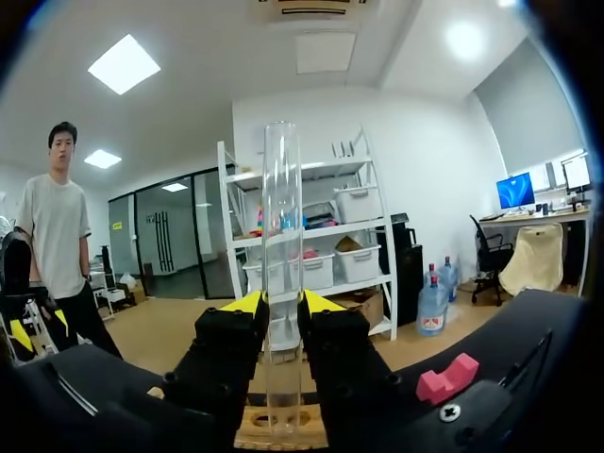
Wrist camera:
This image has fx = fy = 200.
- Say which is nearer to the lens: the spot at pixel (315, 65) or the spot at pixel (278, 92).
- the spot at pixel (315, 65)
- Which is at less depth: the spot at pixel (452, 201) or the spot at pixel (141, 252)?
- the spot at pixel (452, 201)
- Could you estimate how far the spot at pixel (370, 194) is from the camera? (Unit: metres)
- 1.28 metres
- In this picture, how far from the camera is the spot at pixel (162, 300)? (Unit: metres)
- 3.04 metres
